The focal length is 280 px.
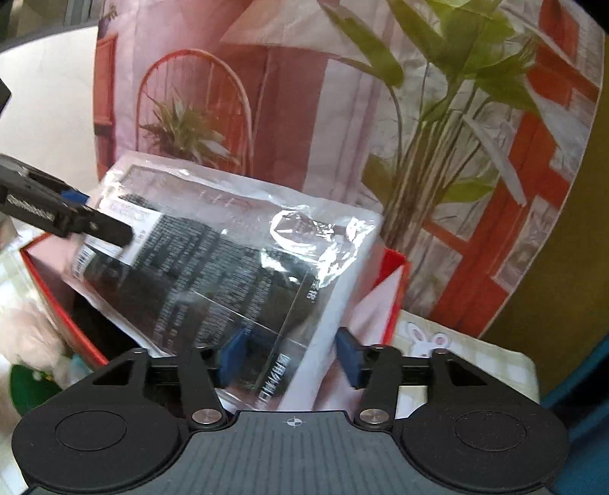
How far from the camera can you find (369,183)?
409 millimetres

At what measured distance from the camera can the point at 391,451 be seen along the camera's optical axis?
4.6cm

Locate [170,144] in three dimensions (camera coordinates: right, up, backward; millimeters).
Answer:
(-288, 289, -594)

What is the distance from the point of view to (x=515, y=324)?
1.183 ft

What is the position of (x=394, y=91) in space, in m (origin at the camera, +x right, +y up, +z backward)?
(0.141, 0.238, -0.321)

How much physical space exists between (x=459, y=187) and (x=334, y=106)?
0.710 ft

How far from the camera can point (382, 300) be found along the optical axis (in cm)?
24.0

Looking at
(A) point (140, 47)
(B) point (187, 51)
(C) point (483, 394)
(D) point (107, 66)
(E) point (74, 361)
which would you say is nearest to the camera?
(C) point (483, 394)

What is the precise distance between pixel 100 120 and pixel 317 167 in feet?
2.71

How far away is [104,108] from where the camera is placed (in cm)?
68.5

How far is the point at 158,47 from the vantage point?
475 millimetres

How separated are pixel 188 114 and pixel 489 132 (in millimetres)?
564

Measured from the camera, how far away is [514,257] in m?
0.33

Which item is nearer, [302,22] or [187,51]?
[302,22]

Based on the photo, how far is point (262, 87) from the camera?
416mm

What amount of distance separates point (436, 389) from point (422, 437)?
20 millimetres

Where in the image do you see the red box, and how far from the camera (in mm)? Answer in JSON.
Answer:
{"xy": [396, 267], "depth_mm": 263}
